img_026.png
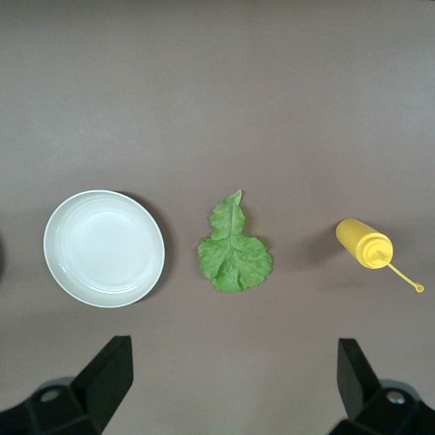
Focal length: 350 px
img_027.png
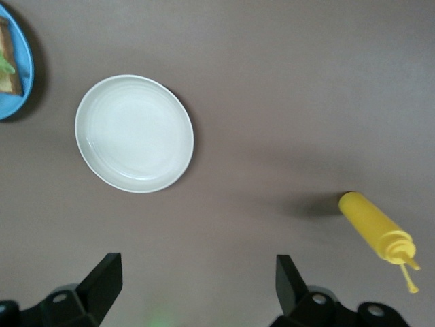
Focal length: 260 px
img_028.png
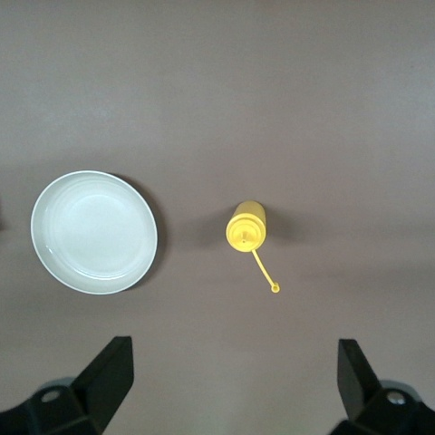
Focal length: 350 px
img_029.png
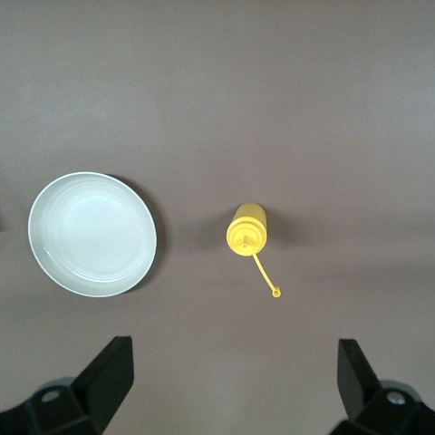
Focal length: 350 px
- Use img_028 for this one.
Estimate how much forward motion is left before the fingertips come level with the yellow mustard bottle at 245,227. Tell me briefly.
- About 0.249 meters along the axis.
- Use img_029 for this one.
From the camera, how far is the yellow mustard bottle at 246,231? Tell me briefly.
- 0.402 meters.
